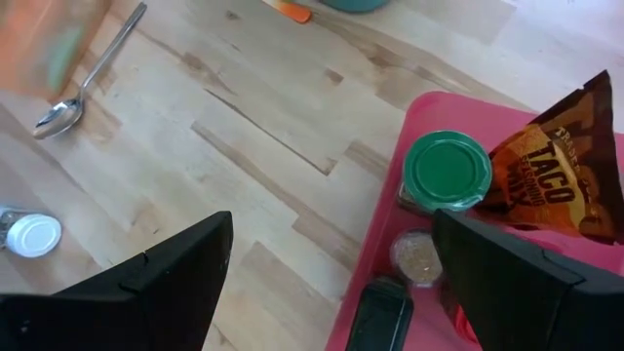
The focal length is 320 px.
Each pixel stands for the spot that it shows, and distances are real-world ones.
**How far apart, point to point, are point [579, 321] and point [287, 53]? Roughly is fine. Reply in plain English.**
My estimate is 316 mm.

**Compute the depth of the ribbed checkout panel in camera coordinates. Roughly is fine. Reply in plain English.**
This photo doesn't show any ribbed checkout panel.

